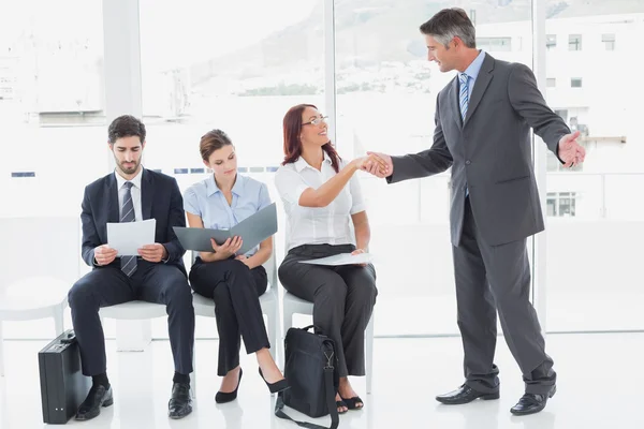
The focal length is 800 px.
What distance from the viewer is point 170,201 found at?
369 cm

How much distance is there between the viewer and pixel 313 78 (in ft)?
15.0

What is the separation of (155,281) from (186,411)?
1.89ft

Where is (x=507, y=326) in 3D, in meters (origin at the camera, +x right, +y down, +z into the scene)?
(0.75, 0.46, 3.26)

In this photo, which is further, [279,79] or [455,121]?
[279,79]

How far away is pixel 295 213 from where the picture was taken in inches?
145

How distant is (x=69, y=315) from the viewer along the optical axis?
4.85 metres

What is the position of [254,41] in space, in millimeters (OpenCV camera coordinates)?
(-382, -987, 4570)

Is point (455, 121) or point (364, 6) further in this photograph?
point (364, 6)

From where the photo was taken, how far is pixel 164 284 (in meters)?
3.45

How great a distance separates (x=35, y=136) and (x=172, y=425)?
213 cm

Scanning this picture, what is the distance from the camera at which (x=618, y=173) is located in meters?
4.66

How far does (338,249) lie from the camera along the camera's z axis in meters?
3.65

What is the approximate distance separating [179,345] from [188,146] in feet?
5.11

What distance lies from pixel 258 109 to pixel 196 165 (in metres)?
0.48

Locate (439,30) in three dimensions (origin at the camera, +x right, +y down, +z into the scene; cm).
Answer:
(47, -74, 324)

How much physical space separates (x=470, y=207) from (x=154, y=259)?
1377mm

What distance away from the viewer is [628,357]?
4133 millimetres

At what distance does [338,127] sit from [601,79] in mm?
1529

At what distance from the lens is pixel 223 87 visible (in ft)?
15.1
